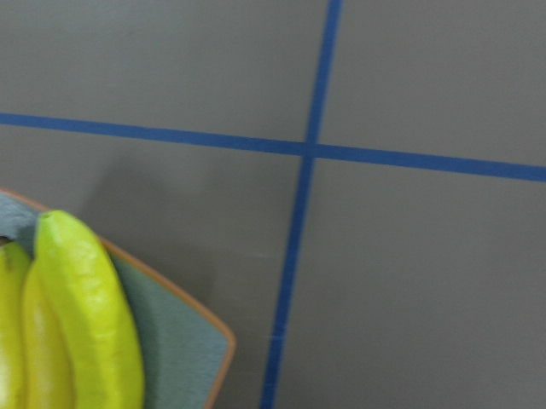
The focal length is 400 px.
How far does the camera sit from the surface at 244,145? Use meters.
It's roughly 0.305 m from the lens.
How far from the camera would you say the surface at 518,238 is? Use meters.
Roughly 0.261 m from the viewpoint.
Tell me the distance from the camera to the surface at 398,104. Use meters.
I'd estimate 0.282 m.
